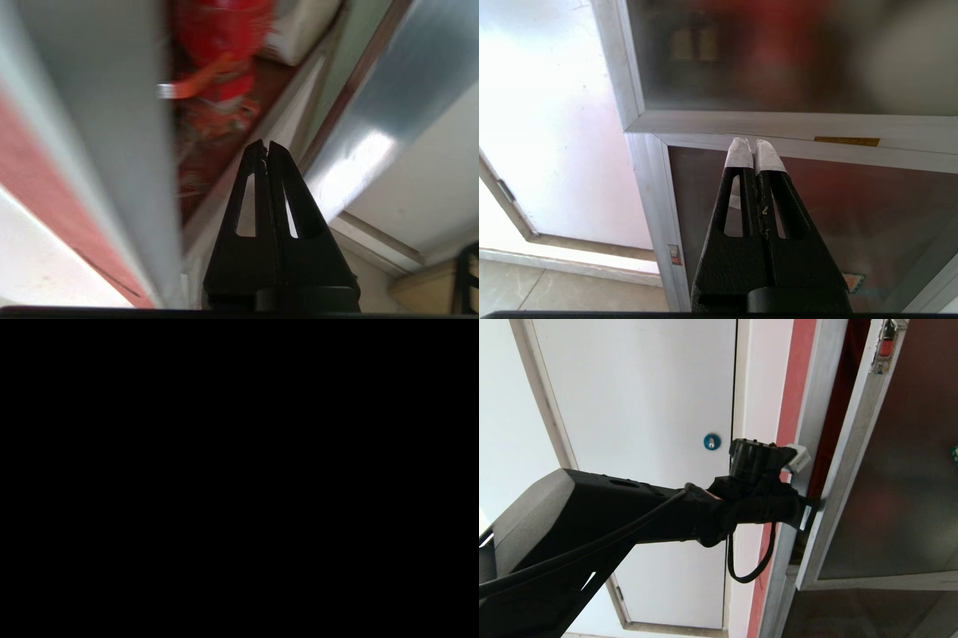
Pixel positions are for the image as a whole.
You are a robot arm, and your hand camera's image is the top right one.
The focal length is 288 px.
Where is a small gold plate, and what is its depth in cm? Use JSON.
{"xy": [847, 141], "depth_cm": 40.4}
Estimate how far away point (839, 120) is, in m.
0.396
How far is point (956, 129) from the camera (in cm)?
37.8
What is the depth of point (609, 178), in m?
0.859
